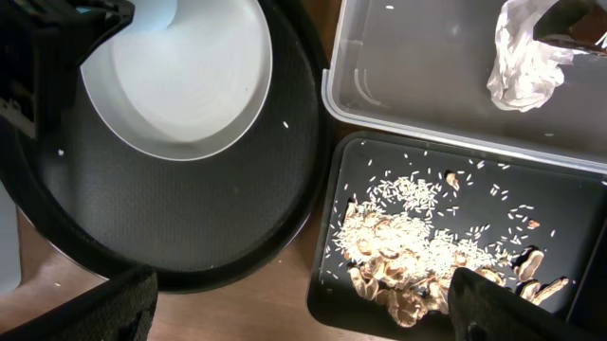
Query: How far do you reckon the shallow black rectangular tray @ (x=569, y=198) is from the beige crumbly food scraps @ (x=408, y=247)?
Options: 6 inches | 3 inches | 4 inches | 9 inches
Result: 6 inches
Query: Estimate, in the real 3D scene, the distance from the crumpled white paper napkin @ (x=522, y=62) to the surface at (x=285, y=277).
Options: 11 inches | 7 inches
Result: 11 inches
Query: What depth would a depth sensor at the camera report for the surface at (x=58, y=210)?
Options: 14 inches | 10 inches
Result: 14 inches
Query: Is the crumpled white paper napkin @ (x=522, y=62) less than 5 inches out from the lens?
Options: Yes | No
Result: No
